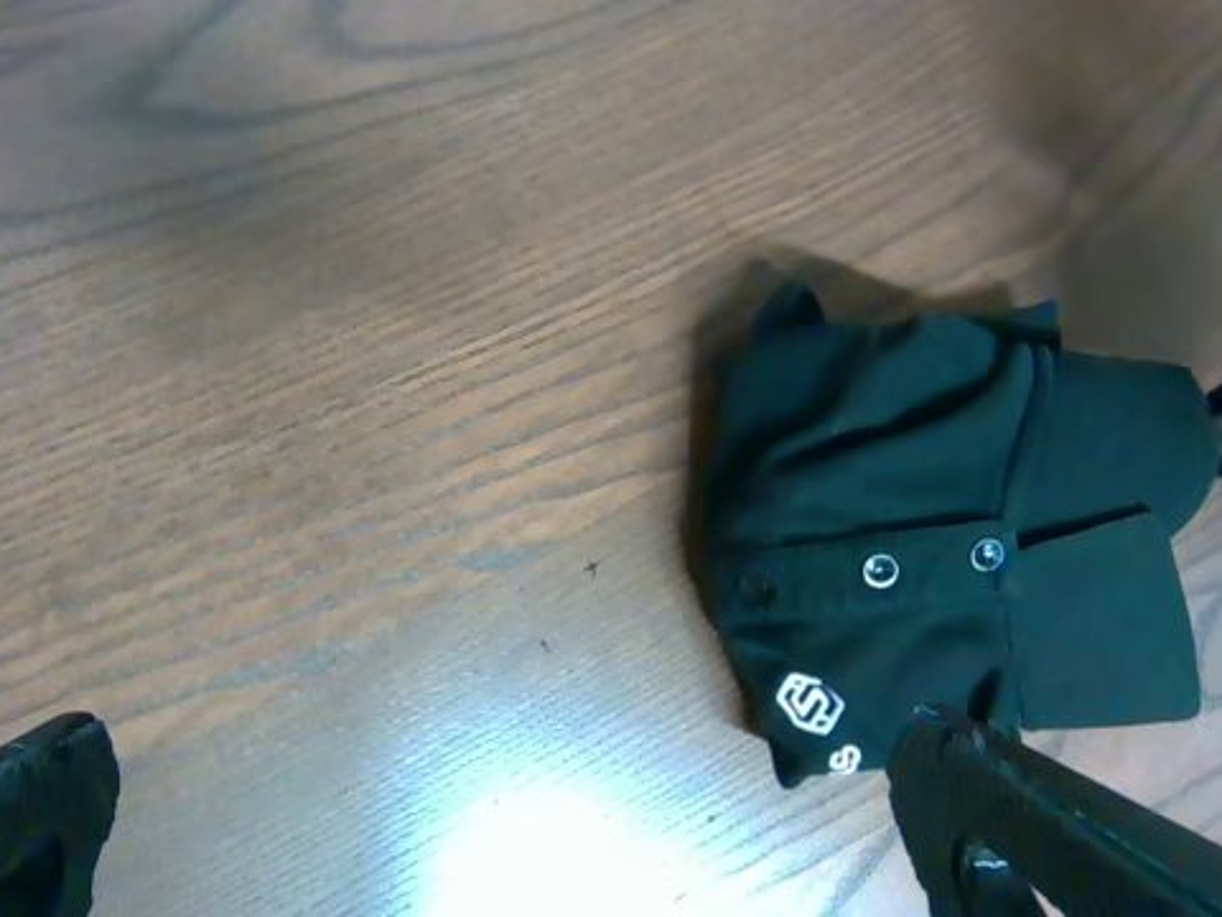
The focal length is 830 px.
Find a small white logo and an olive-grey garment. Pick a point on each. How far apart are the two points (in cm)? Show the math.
Small white logo: at (808, 699), depth ≈ 32.3 cm
Olive-grey garment: at (961, 475), depth ≈ 32.7 cm
Offset in the image plane ≈ 10.8 cm
Depth offset = 32.7 − 32.3 = 0.4 cm
Straight-line distance = √(offset in the image plane² + depth offset²) = √(10.8² + 0.4²) = 10.8 cm
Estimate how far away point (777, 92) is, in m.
0.400
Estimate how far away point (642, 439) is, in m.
0.367
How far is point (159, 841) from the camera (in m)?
0.316
